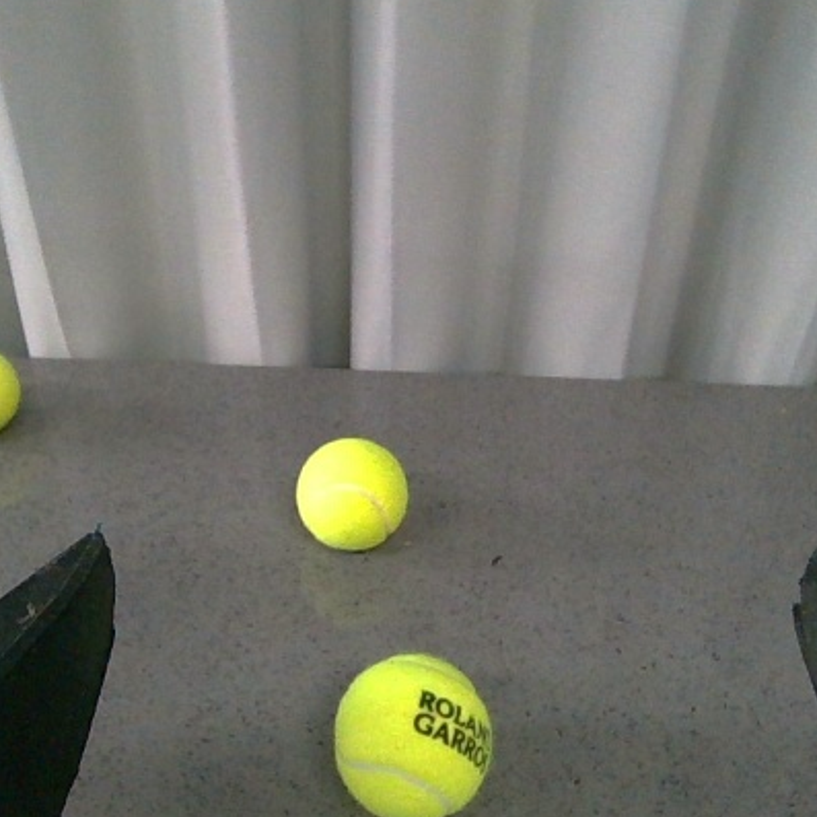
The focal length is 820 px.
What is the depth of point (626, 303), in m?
0.66
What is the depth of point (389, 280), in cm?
65.4
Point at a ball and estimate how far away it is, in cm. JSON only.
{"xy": [412, 733], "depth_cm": 32.8}
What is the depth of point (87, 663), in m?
0.09
